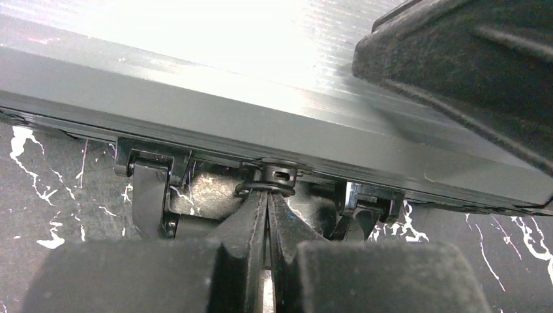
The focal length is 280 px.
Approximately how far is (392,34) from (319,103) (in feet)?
0.101

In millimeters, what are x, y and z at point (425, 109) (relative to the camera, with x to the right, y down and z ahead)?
(58, -19, 106)

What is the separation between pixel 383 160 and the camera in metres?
0.107

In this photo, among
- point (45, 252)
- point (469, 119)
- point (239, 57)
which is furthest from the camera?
point (45, 252)

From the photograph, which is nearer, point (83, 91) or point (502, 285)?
point (83, 91)

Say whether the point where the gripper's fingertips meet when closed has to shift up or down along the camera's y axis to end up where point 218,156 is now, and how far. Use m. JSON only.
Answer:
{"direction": "up", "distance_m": 0.019}

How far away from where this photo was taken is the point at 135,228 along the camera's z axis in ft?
0.523

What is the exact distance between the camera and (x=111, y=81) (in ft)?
0.290

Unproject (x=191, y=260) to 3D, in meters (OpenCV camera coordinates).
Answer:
(-0.009, 0.012, 0.032)

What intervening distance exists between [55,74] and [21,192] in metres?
0.121

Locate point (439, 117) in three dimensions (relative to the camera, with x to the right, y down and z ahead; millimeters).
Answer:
(64, -16, 106)

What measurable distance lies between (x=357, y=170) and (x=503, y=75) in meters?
0.058

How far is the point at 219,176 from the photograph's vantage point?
7.40 inches

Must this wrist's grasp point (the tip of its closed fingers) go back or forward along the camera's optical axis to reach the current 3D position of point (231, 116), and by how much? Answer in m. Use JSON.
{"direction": "back", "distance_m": 0.054}

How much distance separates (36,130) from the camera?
17.0 centimetres

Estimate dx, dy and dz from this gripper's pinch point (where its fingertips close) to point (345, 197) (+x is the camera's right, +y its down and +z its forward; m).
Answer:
(0.043, 0.003, 0.005)

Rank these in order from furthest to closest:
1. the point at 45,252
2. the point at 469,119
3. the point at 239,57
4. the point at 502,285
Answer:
the point at 502,285 → the point at 45,252 → the point at 239,57 → the point at 469,119

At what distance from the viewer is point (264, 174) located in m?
0.131

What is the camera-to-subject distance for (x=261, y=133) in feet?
0.326

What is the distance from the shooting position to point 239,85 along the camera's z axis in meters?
0.094

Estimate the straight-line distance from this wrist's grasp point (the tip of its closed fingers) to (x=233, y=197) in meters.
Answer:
0.045

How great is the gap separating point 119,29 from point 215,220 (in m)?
0.109

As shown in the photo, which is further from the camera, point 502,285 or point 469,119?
point 502,285

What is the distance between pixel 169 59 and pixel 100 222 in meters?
0.128

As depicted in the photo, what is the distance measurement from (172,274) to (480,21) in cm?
8.0

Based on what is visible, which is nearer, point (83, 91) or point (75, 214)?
point (83, 91)

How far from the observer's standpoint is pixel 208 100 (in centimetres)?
9.3
